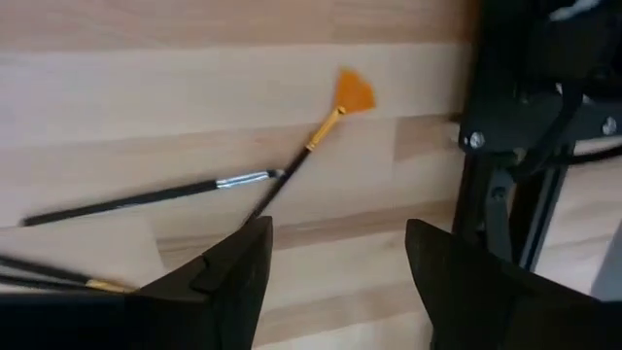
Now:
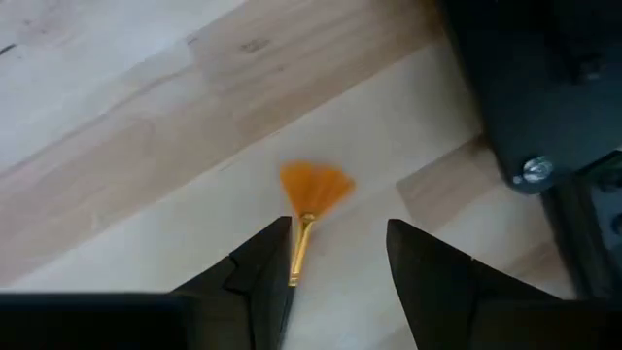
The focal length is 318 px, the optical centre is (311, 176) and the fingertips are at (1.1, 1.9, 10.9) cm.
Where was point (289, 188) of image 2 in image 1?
[339, 84]
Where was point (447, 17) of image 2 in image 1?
[481, 32]
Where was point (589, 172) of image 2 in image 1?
[496, 157]
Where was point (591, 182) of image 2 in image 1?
[495, 163]
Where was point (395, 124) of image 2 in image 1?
[414, 80]
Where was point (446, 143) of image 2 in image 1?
[434, 107]
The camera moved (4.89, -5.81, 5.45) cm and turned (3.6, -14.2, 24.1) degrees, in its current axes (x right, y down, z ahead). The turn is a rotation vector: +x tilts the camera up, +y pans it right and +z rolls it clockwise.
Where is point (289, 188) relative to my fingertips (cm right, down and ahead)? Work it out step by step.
In image 1: (339, 84)
Lens distortion: small
Corrected for the turn = (339, 84) rotated by (-3.6, 14.2, -24.1) degrees = (380, 82)
Shift in y = 82 - 188 = -106 px
Pixels from centre = 82 - 176 = -94 px
Depth = (focal length · move down - pixels from centre · move ahead) / shift = (318 · (-5.81) - (-94) · 5.45) / (-106) = (-1847.58 - (-512.3)) / (-106) = -1335.28 / (-106) = 12.6 cm
Right of the camera = (x - centre x) · depth / focal length = (289 - 311) · 12.6 / 318 = -0.9 cm
Down from the camera = (y - centre y) · depth / focal length = (188 - 176) · 12.6 / 318 = 0.5 cm
Offset = (right, down, depth) - fingertips = (-0.9, 0.5, 12.6) - (1.1, 1.9, 10.9) = (-2.0, -1.4, 1.7) cm
Would the fingertips close on that exact spot? no
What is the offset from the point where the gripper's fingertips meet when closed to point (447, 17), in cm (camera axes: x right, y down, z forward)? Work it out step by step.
In image 1: (481, 32)
Lens distortion: too large to triangulate
Depth by eye ≈ 10.2 cm
Right of the camera = (x - centre x) · depth / focal length = (447 - 311) · 10.2 / 318 = 4.4 cm
Down from the camera = (y - centre y) · depth / focal length = (17 - 176) · 10.2 / 318 = -5.1 cm
Offset = (right, down, depth) - fingertips = (4.4, -5.1, 10.2) - (1.1, 1.9, 10.9) = (3.3, -7.0, -0.7) cm
Would the fingertips close on that exact spot? no
